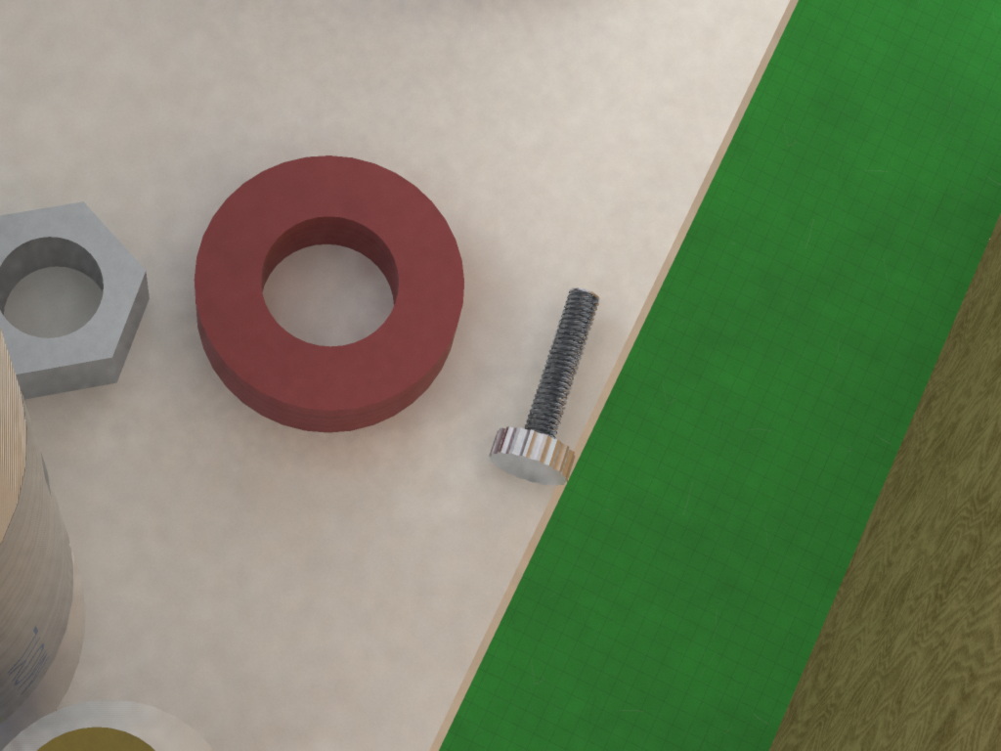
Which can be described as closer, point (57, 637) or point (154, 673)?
point (57, 637)

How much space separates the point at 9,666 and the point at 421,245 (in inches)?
5.94

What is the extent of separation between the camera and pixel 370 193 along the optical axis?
548mm

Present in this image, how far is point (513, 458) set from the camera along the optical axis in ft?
1.763

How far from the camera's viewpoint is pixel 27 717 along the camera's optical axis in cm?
50.0

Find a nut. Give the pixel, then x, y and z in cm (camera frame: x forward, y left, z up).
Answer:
[91, 256], at (53.7, 9.4, 2.7)

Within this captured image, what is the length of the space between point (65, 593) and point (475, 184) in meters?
0.156

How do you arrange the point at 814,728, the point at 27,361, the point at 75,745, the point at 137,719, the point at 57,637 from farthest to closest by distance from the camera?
the point at 814,728 → the point at 27,361 → the point at 57,637 → the point at 137,719 → the point at 75,745

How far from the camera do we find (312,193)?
0.547 meters

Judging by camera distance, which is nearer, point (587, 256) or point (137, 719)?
point (137, 719)

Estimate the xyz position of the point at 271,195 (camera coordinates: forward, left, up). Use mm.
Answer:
(545, 54, 42)

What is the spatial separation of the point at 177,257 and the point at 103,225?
0.026 metres

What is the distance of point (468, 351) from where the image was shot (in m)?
0.559

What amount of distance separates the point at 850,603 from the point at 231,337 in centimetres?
67.3

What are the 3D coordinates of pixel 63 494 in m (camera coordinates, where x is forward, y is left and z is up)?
(0.539, 0.101, -0.028)

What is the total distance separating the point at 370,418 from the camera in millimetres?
544

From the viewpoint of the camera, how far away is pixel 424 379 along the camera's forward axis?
0.542 metres

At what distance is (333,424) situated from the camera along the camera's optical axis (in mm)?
544
